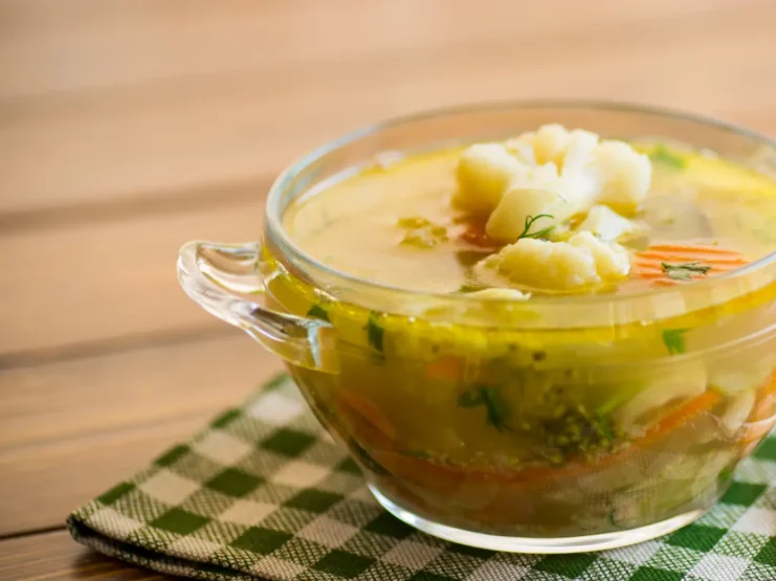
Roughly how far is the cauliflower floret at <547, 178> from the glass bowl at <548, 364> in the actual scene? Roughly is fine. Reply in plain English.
It comes to 66 mm.
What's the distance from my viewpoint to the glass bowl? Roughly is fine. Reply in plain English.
Close to 401 mm.
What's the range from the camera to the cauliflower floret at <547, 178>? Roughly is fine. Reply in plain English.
It's roughly 450 mm from the lens.
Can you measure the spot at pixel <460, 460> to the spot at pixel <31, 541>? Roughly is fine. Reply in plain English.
The distance is about 114 mm.
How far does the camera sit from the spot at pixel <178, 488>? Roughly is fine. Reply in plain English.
Looks like 470 mm.
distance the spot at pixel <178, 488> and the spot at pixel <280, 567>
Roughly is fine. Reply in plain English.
It comes to 49 mm.
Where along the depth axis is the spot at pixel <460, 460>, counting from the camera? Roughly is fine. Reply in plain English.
It's about 419 mm away.
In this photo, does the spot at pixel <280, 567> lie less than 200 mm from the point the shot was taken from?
No.
